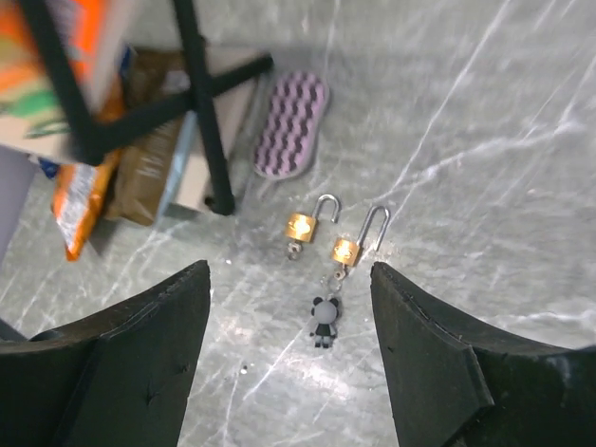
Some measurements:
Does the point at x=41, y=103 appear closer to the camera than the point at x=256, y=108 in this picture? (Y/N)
Y
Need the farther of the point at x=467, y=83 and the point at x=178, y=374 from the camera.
the point at x=467, y=83
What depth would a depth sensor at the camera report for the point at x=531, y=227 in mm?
369 mm
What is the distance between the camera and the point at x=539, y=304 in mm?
353 mm
